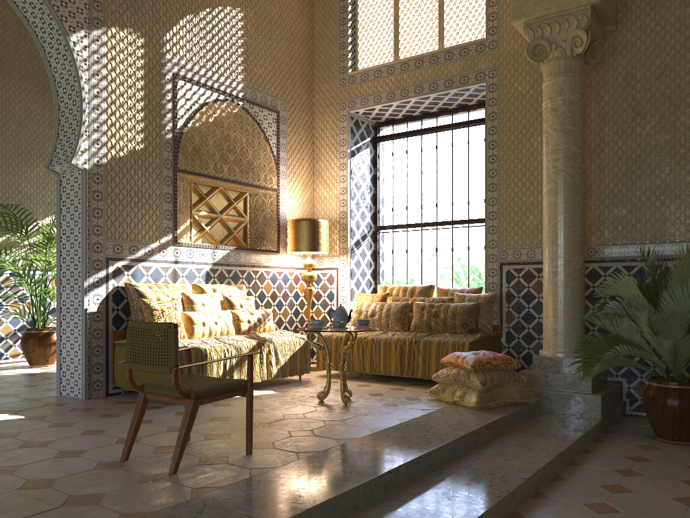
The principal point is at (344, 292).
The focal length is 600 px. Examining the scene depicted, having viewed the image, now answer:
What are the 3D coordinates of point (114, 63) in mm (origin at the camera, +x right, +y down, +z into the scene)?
(-3253, -3229, 8410)

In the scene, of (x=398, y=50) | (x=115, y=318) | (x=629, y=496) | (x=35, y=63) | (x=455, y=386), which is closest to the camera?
(x=629, y=496)

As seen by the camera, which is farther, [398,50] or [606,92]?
[398,50]

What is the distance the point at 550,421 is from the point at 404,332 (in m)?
2.98

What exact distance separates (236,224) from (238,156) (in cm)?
122

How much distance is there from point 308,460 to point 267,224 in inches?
262

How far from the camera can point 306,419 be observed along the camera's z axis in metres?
6.83

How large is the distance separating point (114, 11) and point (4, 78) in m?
5.16

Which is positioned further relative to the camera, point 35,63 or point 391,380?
point 35,63

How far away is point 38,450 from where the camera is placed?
17.9ft

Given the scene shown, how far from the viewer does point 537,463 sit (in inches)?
225

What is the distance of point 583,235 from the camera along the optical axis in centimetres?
848

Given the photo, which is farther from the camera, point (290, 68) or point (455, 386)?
point (290, 68)

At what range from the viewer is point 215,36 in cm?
995

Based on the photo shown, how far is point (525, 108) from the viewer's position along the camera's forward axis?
31.6ft

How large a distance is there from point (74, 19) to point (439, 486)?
7435 mm

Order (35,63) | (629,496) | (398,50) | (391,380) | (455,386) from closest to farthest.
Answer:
(629,496), (455,386), (391,380), (398,50), (35,63)

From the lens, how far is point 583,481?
574 cm

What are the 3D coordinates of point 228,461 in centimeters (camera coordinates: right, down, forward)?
(-100, 145, 511)

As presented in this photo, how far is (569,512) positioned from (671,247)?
5.08 m

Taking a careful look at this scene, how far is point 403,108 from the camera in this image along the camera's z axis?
449 inches

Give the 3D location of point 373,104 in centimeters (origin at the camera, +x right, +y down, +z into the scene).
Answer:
(54, -356, 1130)

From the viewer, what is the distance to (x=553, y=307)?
848cm
